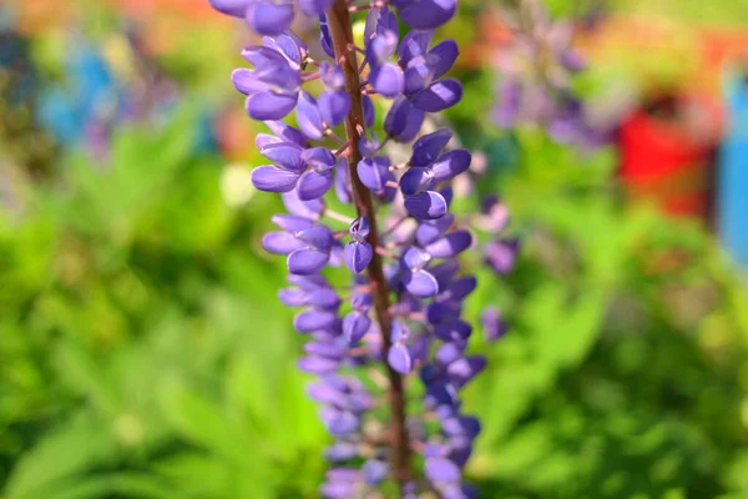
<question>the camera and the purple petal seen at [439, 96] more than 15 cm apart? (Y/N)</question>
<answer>Y</answer>
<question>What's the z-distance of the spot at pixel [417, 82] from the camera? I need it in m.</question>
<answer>roughly 0.313 m</answer>
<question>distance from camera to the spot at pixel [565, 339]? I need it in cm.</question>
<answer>roughly 42.4 cm</answer>
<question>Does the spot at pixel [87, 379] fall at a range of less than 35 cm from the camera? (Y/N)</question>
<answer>N</answer>
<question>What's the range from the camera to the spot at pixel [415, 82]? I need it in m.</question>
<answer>roughly 0.313 m</answer>
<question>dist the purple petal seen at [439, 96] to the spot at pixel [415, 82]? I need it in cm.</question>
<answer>roughly 0.8 cm</answer>
